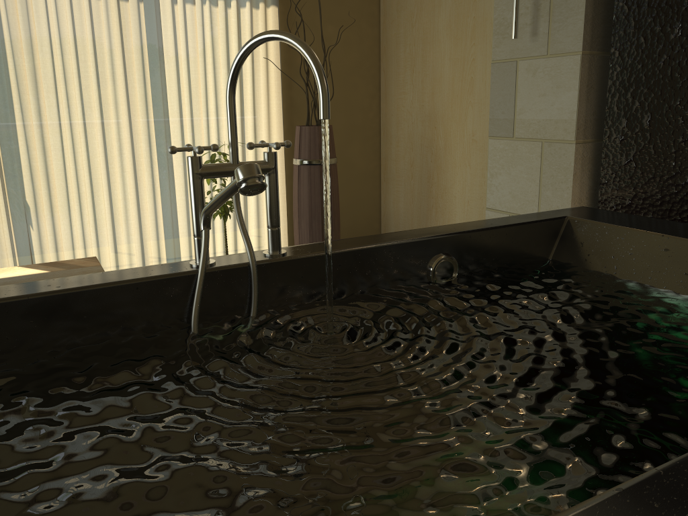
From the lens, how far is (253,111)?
3.44 meters

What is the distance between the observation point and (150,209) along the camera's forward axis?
3.28 m

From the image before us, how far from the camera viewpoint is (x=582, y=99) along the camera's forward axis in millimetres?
2133

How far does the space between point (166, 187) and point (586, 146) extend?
217 centimetres

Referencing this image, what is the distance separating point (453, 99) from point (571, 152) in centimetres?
116

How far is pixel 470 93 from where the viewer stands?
310cm

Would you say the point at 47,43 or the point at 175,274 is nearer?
the point at 175,274

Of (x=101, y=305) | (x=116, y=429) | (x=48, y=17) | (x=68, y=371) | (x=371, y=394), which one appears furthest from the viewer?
(x=48, y=17)

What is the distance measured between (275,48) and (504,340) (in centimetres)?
276

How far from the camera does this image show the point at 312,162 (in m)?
2.86

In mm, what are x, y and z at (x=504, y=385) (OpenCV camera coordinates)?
(252, 215, 937)

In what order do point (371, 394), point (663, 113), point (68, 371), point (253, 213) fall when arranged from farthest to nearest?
point (253, 213)
point (663, 113)
point (68, 371)
point (371, 394)

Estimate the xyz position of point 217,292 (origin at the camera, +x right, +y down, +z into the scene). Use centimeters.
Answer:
(-26, 9, 124)

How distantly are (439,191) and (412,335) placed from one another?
236cm

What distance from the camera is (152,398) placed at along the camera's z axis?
91cm

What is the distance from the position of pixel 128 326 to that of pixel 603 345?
0.90m

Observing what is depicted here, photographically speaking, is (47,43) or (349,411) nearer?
(349,411)

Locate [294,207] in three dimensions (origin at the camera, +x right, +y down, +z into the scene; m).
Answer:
(-0.25, -0.20, 2.97)

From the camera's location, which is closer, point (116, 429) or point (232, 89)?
point (116, 429)

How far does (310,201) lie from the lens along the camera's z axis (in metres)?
2.90

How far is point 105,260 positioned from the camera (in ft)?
10.5

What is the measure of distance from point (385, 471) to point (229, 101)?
798 millimetres

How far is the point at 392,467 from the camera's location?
2.40ft
